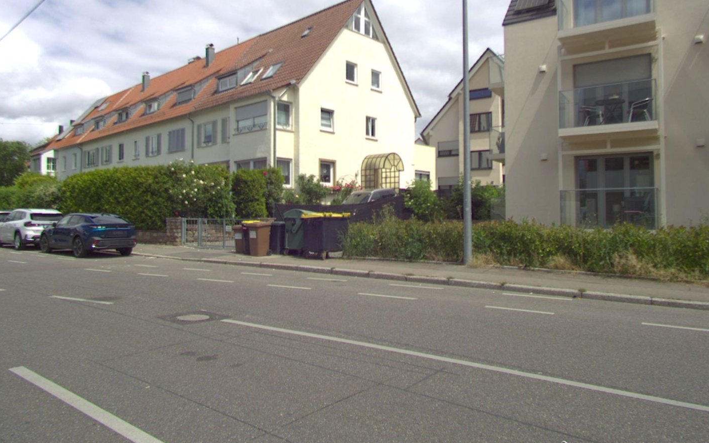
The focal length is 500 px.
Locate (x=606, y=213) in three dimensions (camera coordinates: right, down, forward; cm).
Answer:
(745, -24, 1532)

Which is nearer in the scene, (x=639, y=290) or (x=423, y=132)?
(x=639, y=290)

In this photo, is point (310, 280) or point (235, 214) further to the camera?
point (235, 214)

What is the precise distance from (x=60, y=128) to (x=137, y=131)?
1732 inches

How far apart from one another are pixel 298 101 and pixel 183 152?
11.6m

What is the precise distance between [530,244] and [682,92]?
6310mm

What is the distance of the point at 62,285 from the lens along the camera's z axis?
9.82m

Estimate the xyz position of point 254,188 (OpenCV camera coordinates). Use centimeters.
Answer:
(-452, -143, 2229)

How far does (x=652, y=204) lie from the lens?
1462cm

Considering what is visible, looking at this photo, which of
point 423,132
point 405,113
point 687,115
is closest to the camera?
point 687,115

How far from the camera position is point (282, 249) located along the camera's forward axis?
1612cm

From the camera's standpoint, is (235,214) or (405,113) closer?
(235,214)

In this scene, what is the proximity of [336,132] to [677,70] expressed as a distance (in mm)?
16893

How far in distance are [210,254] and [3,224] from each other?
10.3 metres

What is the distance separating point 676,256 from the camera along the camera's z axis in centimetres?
1058

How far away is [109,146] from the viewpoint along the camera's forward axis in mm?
41116

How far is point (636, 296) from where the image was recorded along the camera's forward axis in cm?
890

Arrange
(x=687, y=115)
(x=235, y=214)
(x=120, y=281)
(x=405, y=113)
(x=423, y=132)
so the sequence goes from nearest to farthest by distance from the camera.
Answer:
(x=120, y=281) → (x=687, y=115) → (x=235, y=214) → (x=405, y=113) → (x=423, y=132)

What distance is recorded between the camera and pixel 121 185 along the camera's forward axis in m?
21.7

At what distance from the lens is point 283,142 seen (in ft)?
83.3

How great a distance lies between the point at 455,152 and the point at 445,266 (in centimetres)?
2765

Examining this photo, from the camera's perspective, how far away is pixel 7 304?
771cm

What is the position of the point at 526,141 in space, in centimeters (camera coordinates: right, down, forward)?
(547, -248, 1622)
